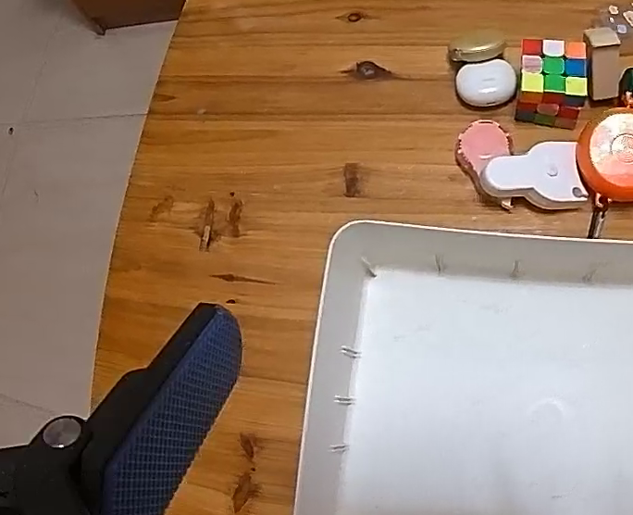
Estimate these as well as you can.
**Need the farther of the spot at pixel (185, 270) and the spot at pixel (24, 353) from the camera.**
spot at pixel (24, 353)

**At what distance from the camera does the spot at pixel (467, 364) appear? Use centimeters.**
41.0

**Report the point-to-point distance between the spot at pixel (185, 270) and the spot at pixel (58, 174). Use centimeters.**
110.8

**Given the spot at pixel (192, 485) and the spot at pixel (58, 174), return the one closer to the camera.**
spot at pixel (192, 485)

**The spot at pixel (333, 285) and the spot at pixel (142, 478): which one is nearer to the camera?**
spot at pixel (142, 478)

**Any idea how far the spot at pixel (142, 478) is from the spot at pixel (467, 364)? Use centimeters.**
35.6

